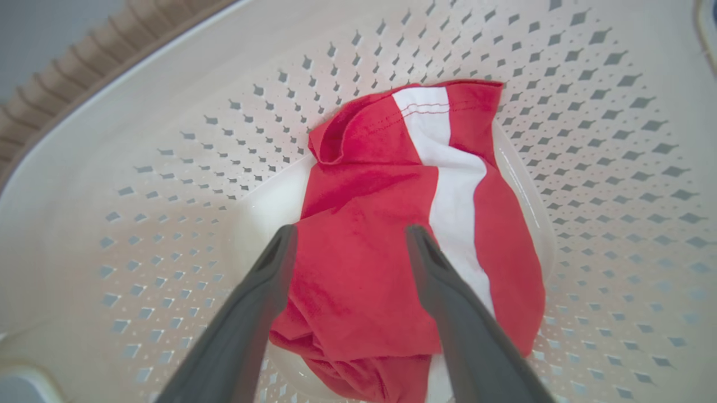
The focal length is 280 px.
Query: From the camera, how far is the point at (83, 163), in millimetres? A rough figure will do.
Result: approx. 105 mm
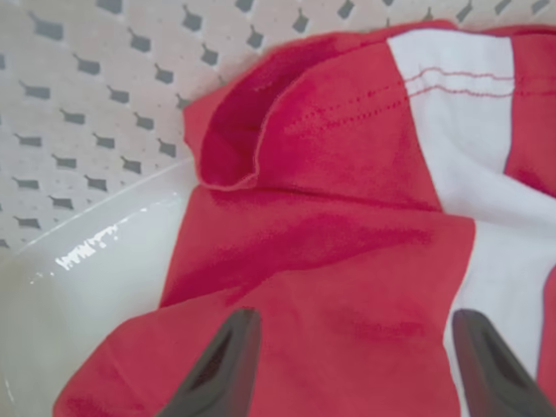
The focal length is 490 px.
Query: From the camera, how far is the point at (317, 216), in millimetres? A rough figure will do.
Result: approx. 150 mm
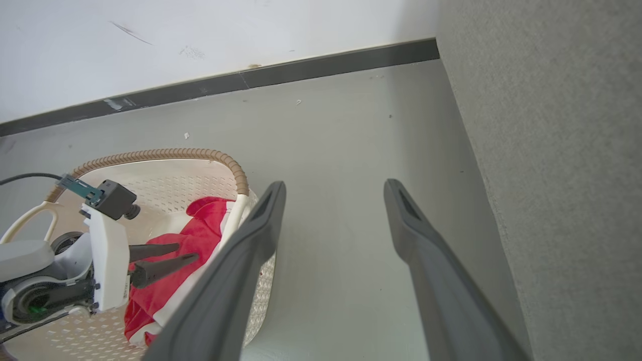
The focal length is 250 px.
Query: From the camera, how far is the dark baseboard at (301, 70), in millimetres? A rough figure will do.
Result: approx. 495 mm
